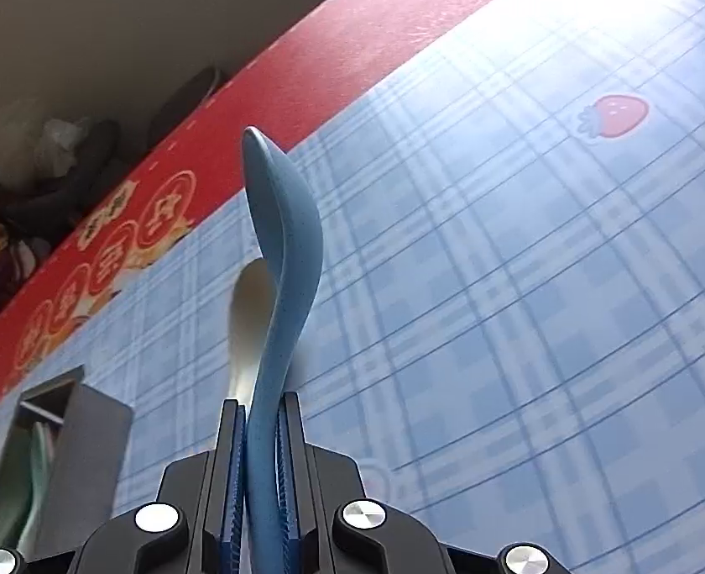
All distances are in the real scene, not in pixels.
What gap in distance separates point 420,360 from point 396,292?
34 millimetres

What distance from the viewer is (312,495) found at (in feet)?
0.279

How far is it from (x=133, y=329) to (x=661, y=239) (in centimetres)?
30.1

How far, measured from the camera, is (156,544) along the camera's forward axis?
0.068 m

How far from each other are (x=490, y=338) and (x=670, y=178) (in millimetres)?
83

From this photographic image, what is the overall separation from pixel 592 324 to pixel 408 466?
7.1 cm

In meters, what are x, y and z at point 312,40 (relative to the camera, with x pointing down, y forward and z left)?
(-0.202, 0.394, 0.026)

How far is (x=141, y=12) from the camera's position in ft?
3.195

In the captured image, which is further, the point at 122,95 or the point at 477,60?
the point at 122,95

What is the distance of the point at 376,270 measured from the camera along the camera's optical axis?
213 millimetres

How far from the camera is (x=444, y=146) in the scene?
0.743 ft

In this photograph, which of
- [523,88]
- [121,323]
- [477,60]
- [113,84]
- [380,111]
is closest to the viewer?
[523,88]

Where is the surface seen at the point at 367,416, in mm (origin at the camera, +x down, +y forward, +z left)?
(45, 177, -6)

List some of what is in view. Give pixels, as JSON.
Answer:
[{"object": "blue spoon", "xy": [280, 272]}]

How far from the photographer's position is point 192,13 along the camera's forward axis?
3.299ft

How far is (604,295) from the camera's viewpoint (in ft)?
0.479

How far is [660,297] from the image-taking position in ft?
0.439

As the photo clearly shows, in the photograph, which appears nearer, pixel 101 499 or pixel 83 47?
pixel 101 499
